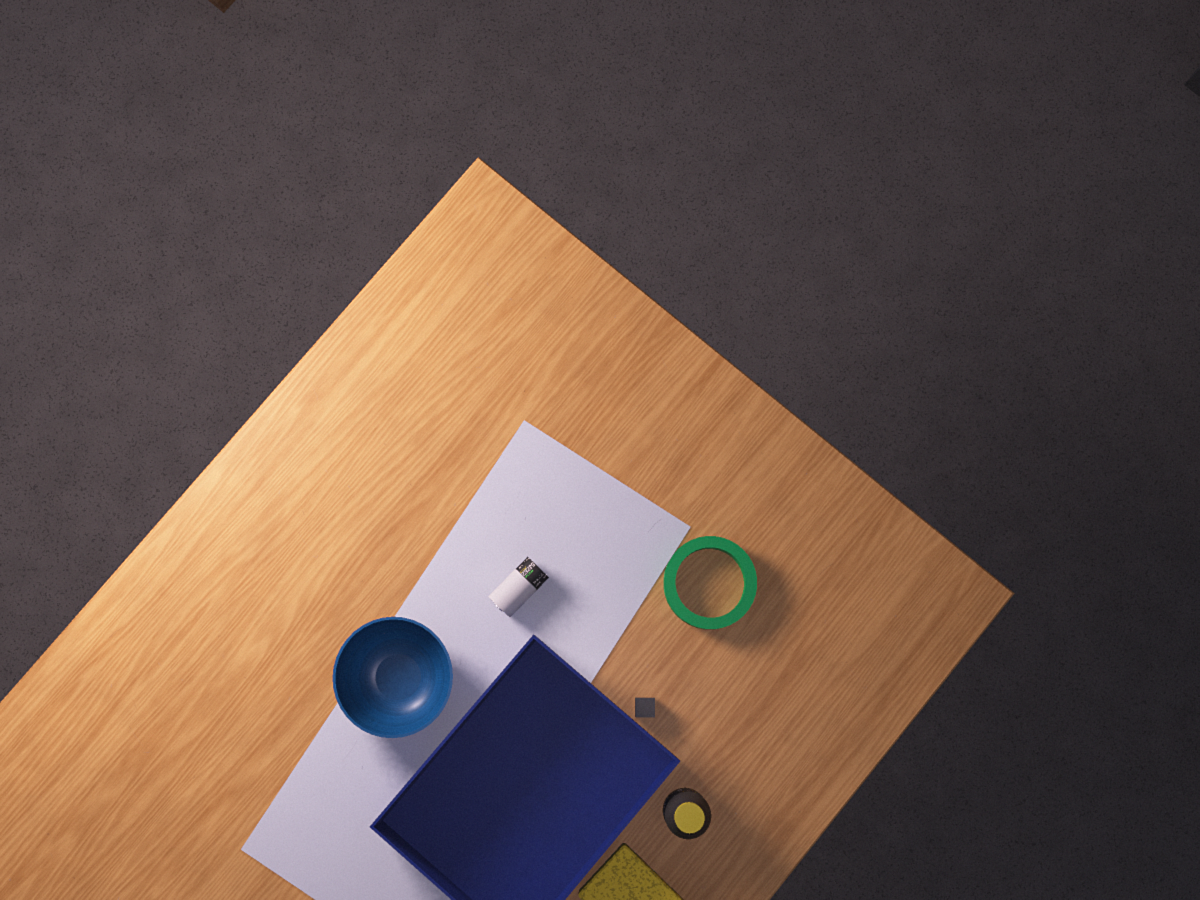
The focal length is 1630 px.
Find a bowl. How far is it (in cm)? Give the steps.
Location: (392, 677)
Edge pixels: (350, 719), (435, 634)
Apparent span = sqrt((435 - 350)^2 + (719 - 634)^2) = 120 px
Real span ≈ 12.7 cm
Depth = focal length * real span / apparent span = 1630 * 12.7 / 120 = 172.5 cm
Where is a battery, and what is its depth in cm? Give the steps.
Location: (518, 587)
Edge pixels: (497, 607), (538, 567)
Apparent span = sqrt((538 - 497)^2 + (607 - 567)^2) = 57 px
Real span ≈ 6.1 cm
Depth = focal length * real span / apparent span = 1630 * 6.1 / 57 = 174.4 cm
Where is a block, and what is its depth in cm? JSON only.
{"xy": [644, 707], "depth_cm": 174.7}
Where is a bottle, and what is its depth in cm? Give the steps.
Location: (686, 813)
Edge pixels: (687, 788), (687, 838)
Apparent span = 838 - 788 = 50 px
Real span ≈ 5.3 cm
Depth = focal length * real span / apparent span = 1630 * 5.3 / 50 = 172.8 cm
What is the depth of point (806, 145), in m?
2.84
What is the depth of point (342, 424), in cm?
181.1
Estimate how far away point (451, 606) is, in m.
1.78
